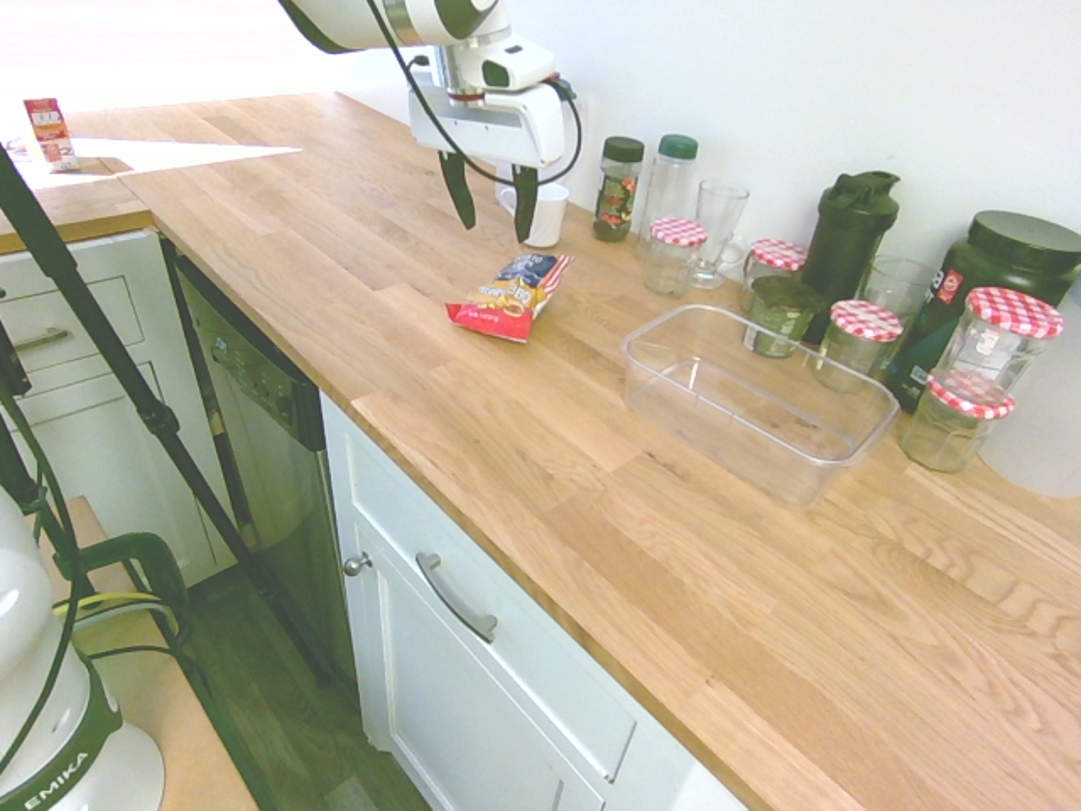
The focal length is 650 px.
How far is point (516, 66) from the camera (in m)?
0.63
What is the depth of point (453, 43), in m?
0.57
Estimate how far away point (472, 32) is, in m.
0.57
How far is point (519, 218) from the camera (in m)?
0.75
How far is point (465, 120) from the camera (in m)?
0.71
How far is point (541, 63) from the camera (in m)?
0.64
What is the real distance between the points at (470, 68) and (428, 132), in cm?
12.9
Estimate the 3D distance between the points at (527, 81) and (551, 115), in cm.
4.2
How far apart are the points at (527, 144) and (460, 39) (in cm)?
13.2
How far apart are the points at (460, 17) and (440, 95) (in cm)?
17.3
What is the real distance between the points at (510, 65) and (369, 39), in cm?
13.3
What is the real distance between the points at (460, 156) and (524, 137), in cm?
12.1
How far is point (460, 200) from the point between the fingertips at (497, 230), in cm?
5.7
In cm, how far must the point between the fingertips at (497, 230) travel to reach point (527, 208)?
6.7
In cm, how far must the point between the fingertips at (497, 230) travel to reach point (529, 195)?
7.9
